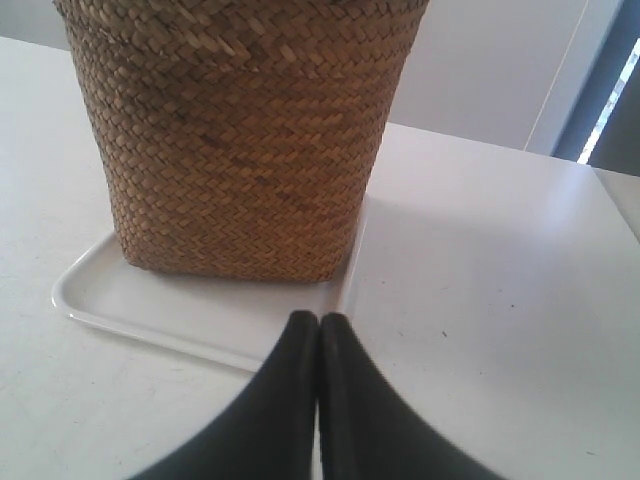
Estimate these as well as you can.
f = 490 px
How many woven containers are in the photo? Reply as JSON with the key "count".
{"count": 1}
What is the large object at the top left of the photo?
A brown woven basket
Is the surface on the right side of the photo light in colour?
Yes, it is.
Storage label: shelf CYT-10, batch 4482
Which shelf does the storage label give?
The label gives shelf CYT-10.
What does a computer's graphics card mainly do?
It produces the images that are shown on the screen.
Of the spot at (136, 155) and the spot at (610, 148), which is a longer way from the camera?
The spot at (610, 148)
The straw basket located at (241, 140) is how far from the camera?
11.2 inches
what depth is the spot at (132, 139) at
11.7 inches
